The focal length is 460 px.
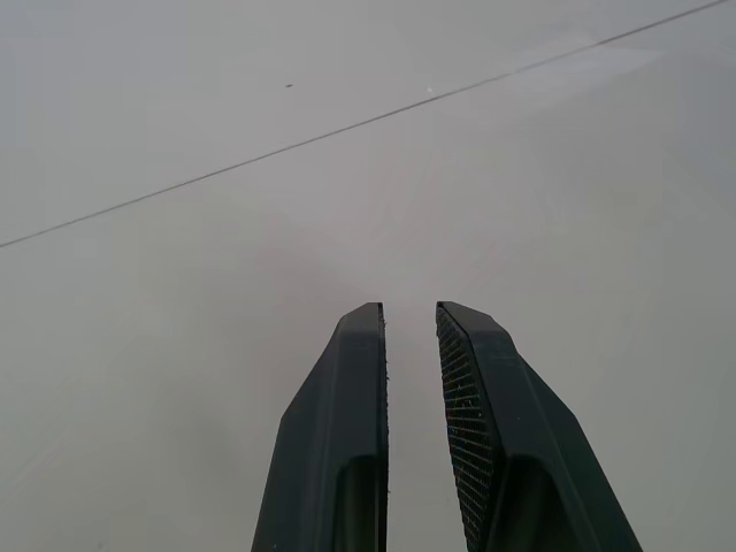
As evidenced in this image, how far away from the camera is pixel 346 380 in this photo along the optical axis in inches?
2.66

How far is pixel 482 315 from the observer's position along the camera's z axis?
0.08 meters

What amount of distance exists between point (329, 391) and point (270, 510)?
1.8 cm

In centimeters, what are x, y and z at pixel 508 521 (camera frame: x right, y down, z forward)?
(1.9, 3.4, 6.2)

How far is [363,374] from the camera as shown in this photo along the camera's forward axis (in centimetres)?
6.8

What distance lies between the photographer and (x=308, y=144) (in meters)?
0.22

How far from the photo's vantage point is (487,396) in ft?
0.21

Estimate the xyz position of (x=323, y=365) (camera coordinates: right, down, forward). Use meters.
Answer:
(-0.007, 0.014, 0.072)

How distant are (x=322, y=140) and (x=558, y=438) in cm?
19.1

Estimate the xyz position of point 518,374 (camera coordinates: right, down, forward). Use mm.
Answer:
(22, 15, 68)

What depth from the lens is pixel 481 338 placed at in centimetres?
7.4

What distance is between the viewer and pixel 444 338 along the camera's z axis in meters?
0.09

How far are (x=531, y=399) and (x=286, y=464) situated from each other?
0.04m

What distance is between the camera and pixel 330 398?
65mm

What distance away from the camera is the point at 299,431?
6.2 cm
